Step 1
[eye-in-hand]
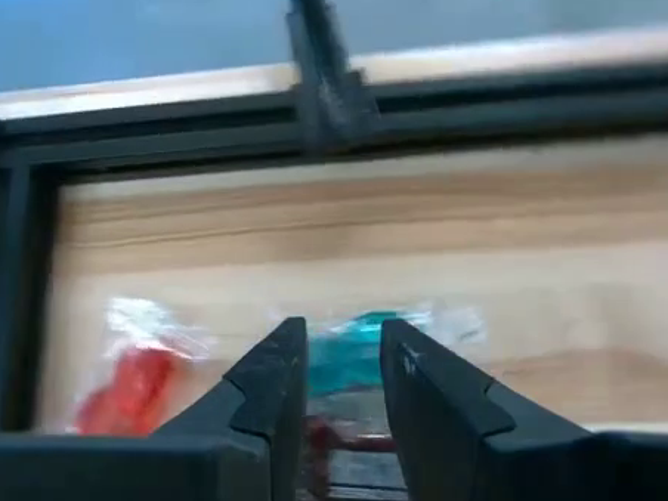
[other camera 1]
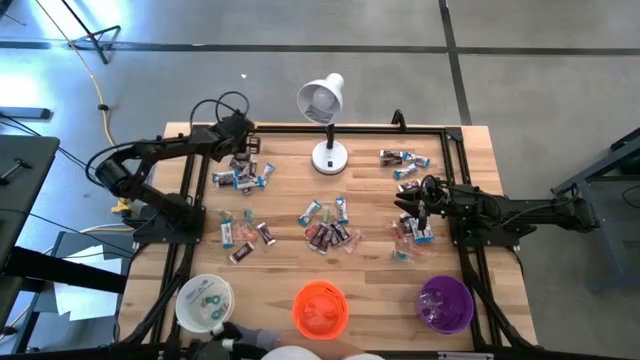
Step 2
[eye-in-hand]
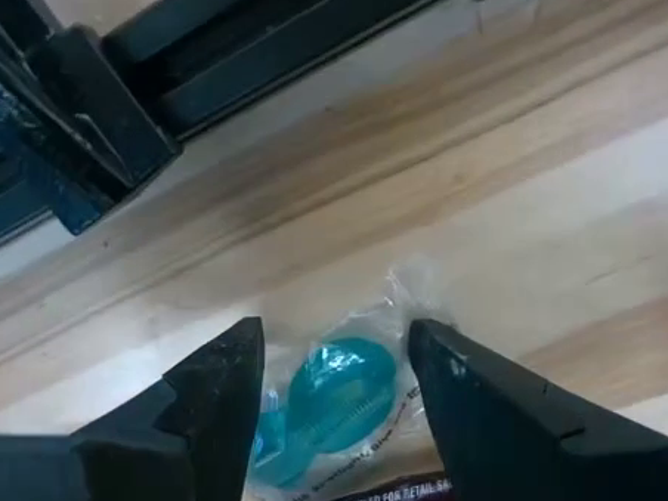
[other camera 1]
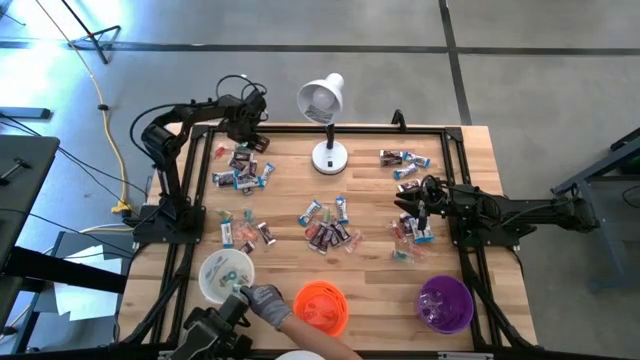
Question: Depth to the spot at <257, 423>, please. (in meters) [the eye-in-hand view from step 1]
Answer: 0.060 meters.

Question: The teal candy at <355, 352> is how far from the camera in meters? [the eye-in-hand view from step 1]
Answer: 0.153 meters.

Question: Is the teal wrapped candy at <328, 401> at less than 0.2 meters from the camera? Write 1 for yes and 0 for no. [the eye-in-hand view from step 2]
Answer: 1

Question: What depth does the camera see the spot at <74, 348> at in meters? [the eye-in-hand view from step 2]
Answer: 0.107 meters.

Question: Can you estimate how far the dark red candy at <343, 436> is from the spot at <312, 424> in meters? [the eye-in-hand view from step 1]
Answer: 0.010 meters.

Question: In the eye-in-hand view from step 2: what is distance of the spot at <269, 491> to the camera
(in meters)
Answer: 0.108 meters.

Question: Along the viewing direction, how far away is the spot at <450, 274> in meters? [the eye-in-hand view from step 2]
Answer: 0.093 meters.

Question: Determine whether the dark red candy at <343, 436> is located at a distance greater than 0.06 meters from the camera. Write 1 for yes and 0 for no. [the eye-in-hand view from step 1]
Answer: 1

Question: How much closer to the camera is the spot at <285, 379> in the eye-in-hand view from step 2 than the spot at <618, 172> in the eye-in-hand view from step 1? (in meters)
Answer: 0.078 meters.

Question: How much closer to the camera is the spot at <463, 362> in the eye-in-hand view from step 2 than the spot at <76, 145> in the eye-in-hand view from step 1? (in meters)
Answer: 0.089 meters.

